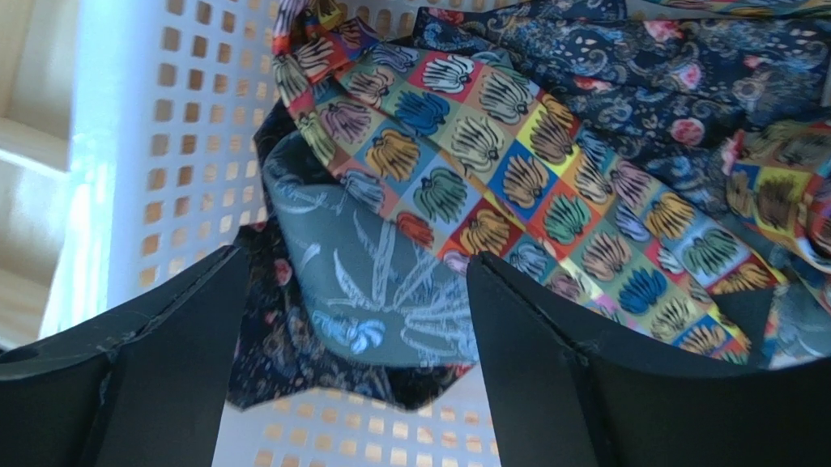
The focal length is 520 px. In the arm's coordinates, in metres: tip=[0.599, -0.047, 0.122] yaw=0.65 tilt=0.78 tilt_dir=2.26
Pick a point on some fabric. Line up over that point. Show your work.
Fabric: at (385, 297)
Where the gripper would land: (359, 239)
Error right in the image ~ 0.009 m
Error up in the image ~ -0.021 m
Image right, in the arm's axes = (cos(yaw), sin(yaw)) = (cos(0.65), sin(0.65)) = (0.796, 0.605)
Image up, in the arm's axes = (-sin(yaw), cos(yaw)) = (-0.605, 0.796)
Move = error right * image right + error up * image up = 0.009 * (0.796, 0.605) + (-0.021) * (-0.605, 0.796) = (0.020, -0.011) m
Target = tip + move = (0.599, -0.047) + (0.020, -0.011) = (0.619, -0.058) m
Length of the move = sqrt(0.020**2 + (-0.011)**2) = 0.023 m
Lined up already (within 0.02 m)? 0.023 >= 0.02, so no
